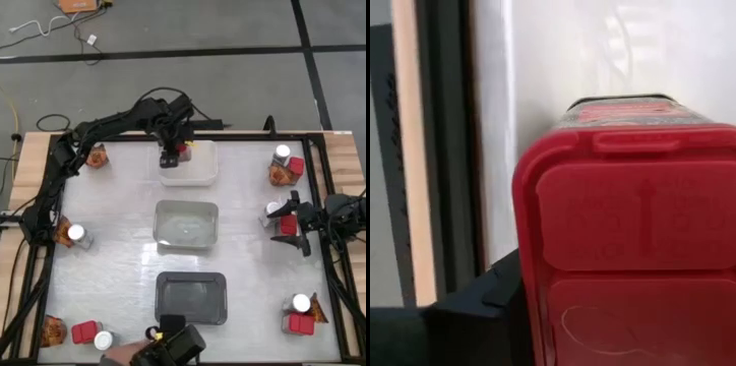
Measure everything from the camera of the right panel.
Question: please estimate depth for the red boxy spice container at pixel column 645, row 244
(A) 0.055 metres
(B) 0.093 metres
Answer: A

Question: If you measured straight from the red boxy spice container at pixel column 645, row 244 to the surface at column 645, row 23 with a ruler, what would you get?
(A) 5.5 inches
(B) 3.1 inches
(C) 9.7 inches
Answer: A

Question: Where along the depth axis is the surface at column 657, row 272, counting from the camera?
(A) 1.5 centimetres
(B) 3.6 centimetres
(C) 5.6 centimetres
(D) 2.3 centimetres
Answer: C

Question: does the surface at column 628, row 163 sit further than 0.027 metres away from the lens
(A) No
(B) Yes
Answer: B

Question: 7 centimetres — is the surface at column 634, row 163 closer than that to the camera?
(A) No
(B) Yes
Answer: B

